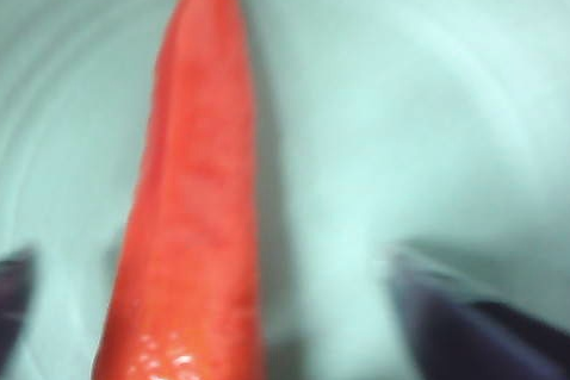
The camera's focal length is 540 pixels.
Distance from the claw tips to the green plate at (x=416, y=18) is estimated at 9 cm.
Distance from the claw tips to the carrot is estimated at 3 cm.
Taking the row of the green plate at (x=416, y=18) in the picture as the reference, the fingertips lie below it.
